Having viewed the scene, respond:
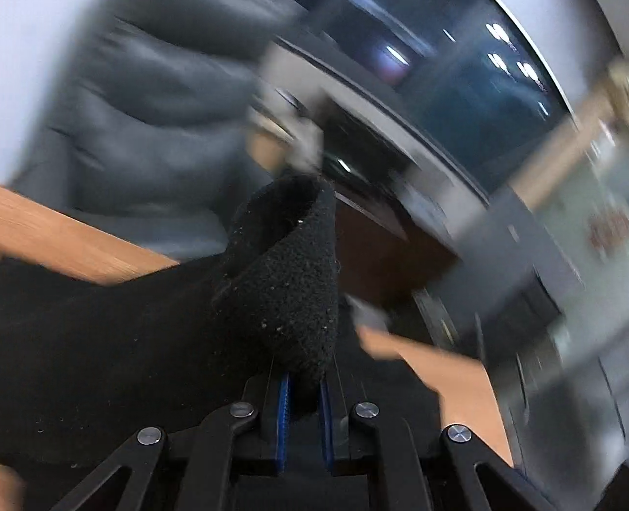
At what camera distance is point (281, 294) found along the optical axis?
0.098 m

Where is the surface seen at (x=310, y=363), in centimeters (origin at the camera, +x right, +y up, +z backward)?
(-0.1, -3.5, -9.4)

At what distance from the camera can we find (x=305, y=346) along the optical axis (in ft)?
0.308

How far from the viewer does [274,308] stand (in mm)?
95

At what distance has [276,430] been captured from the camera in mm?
68

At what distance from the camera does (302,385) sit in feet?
0.313

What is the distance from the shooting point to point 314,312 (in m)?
0.100

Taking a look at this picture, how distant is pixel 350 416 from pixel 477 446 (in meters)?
0.037

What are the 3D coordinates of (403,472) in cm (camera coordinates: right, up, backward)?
(1.9, -4.5, -4.8)

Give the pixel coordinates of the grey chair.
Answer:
(147,114)

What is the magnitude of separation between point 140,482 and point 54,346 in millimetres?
246

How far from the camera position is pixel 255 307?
9.5 centimetres

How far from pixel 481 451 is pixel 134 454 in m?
0.086

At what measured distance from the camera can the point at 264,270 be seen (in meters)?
0.100
